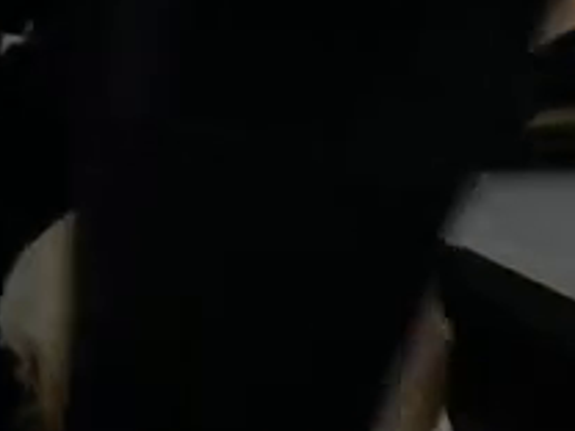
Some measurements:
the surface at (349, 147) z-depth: 2.7 inches.
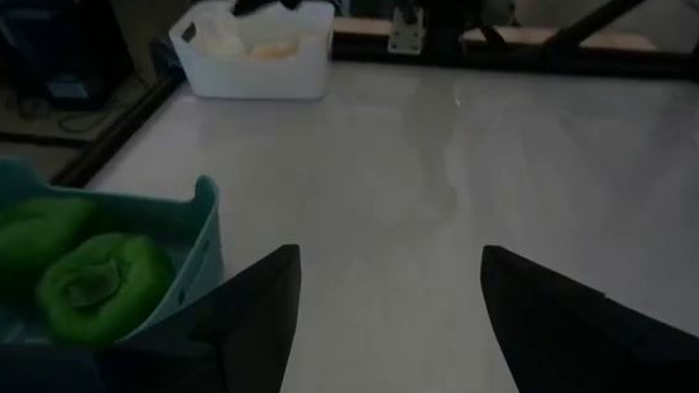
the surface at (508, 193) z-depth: 16.4 inches.
